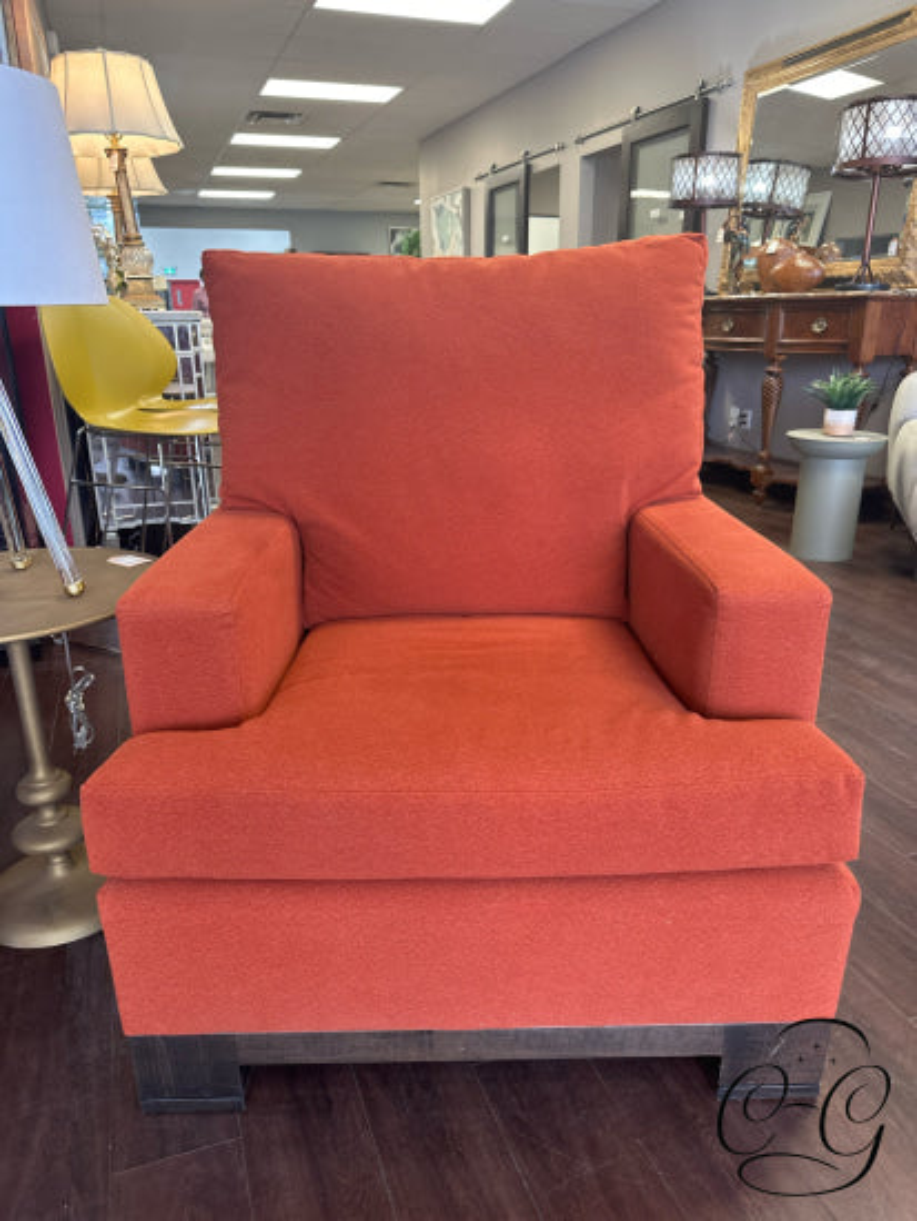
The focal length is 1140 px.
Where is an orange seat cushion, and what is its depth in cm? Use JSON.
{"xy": [469, 769], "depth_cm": 113.8}
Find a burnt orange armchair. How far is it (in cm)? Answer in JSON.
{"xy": [469, 695], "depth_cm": 129.1}
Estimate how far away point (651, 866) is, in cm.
113.9
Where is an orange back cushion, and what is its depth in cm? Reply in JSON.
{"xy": [462, 418], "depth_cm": 155.7}
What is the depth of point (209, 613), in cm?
119.4
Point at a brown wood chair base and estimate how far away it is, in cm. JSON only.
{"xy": [223, 1057], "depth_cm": 121.9}
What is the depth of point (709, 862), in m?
1.136
